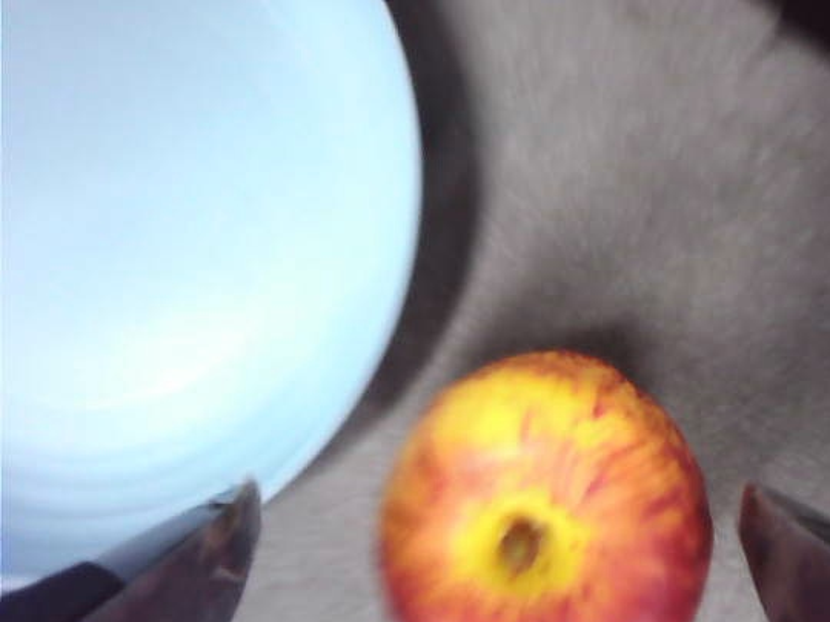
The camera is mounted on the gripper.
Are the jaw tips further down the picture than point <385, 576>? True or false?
false
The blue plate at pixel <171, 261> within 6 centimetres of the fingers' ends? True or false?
false
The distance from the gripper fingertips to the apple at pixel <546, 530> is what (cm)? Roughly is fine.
approx. 1 centimetre
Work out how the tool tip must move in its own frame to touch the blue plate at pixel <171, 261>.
9.1 centimetres left, then 3.0 centimetres up, then 7.3 centimetres forward
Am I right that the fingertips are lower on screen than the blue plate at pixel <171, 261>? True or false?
true
